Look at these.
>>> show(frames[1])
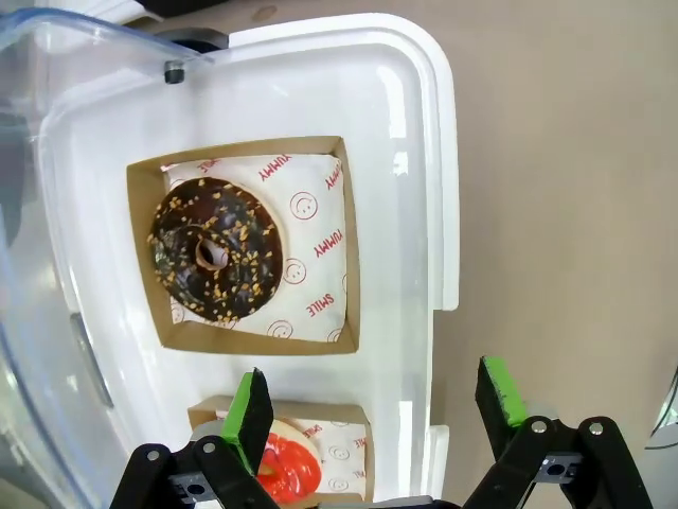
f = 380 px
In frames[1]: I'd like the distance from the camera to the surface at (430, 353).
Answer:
24.8 centimeters or so.
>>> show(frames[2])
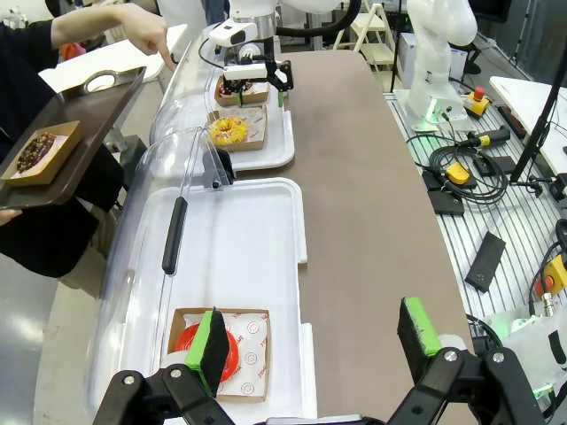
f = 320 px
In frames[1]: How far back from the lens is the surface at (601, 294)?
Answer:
Depth: 24.4 centimeters.
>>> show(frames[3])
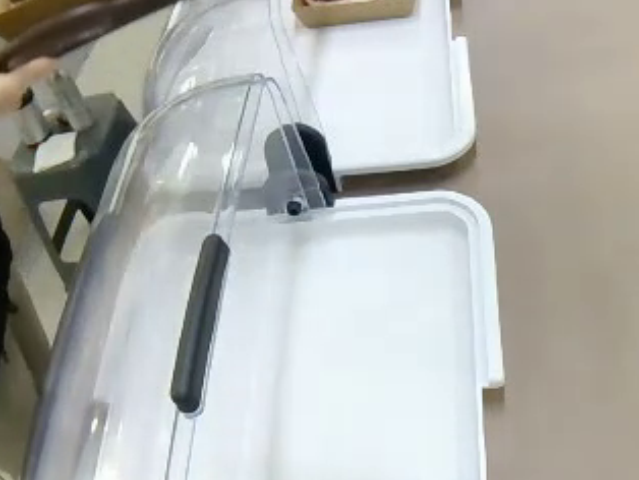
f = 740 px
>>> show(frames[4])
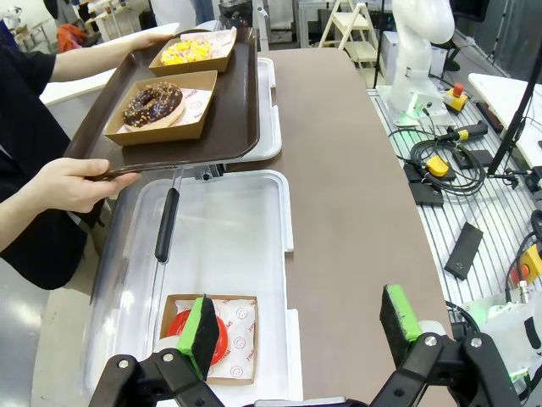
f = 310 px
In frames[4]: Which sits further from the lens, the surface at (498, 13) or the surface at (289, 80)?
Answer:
The surface at (498, 13), I'd say.
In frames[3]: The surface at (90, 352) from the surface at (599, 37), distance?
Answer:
~60.3 centimeters
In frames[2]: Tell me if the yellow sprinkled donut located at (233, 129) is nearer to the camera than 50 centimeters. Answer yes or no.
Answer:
no
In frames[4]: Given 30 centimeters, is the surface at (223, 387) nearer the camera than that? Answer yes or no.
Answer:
no
